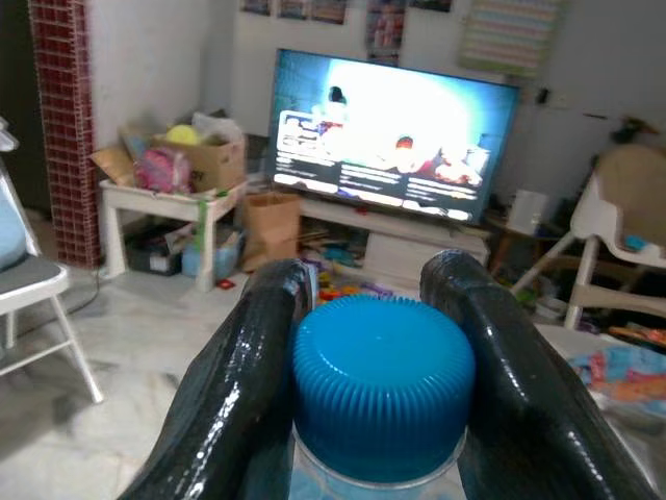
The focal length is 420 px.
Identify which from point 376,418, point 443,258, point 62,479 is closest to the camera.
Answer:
point 376,418

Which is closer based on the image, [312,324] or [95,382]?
[312,324]

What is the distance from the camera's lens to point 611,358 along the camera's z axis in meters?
1.29

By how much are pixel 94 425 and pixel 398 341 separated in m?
1.28

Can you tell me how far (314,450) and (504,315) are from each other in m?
0.04

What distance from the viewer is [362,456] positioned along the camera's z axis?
63 millimetres

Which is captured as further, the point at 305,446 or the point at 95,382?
the point at 95,382

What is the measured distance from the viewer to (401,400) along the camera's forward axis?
0.06 meters

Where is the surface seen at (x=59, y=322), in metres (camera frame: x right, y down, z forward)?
(-0.731, 0.201, 1.124)

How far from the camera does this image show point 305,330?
72 mm

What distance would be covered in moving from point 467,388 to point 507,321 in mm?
14

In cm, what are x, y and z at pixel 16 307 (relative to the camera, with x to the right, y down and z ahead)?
(-70.6, 13.5, 93.7)

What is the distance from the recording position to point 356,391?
0.198 feet

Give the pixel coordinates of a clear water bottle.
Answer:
(380, 392)

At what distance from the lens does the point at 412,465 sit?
6.3 centimetres

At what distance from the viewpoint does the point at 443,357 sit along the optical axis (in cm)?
6.6

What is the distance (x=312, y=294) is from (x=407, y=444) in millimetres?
38

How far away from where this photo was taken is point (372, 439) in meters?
0.06
